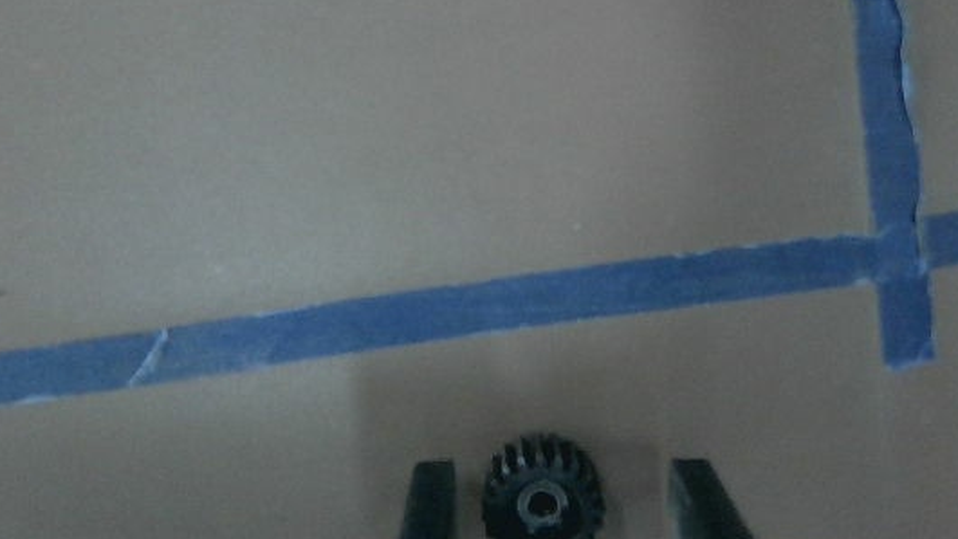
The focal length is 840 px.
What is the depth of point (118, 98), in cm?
15.0
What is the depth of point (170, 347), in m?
0.154
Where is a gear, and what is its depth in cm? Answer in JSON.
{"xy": [545, 509], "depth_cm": 15.4}
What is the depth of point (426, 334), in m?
0.155
